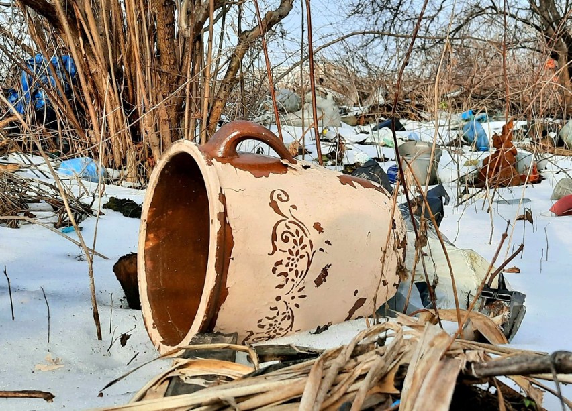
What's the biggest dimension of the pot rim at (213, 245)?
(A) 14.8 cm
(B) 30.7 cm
(B) 30.7 cm
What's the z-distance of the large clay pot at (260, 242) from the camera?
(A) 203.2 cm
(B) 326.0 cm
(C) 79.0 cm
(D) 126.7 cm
(D) 126.7 cm
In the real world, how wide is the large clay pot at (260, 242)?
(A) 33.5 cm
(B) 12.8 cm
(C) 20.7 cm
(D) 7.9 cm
(A) 33.5 cm
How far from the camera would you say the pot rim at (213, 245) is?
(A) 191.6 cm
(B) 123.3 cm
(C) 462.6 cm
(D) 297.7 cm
(B) 123.3 cm
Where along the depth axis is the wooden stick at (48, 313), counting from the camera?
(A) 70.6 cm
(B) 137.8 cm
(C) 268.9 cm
(B) 137.8 cm
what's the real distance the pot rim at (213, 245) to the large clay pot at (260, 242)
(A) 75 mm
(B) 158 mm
(A) 75 mm
